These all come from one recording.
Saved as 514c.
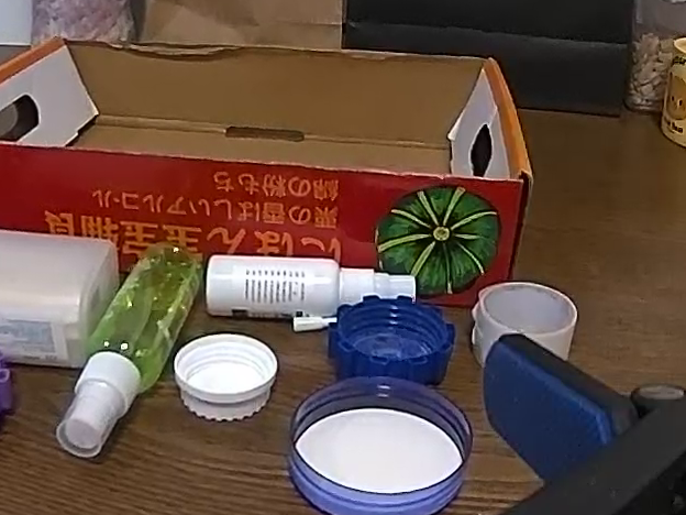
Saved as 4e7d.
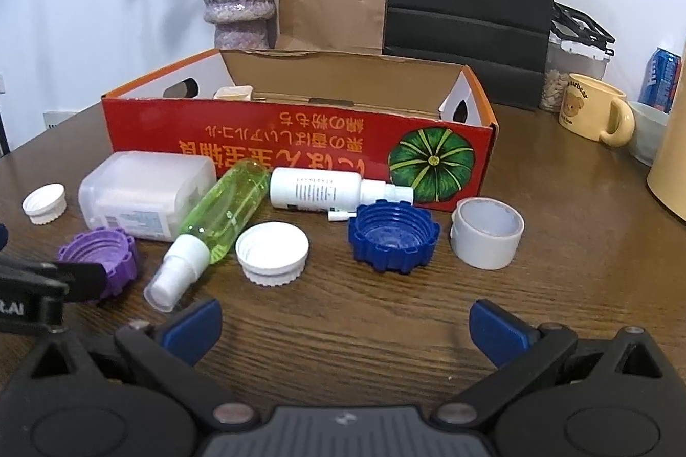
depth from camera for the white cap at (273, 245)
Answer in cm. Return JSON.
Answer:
{"value_cm": 21.1}
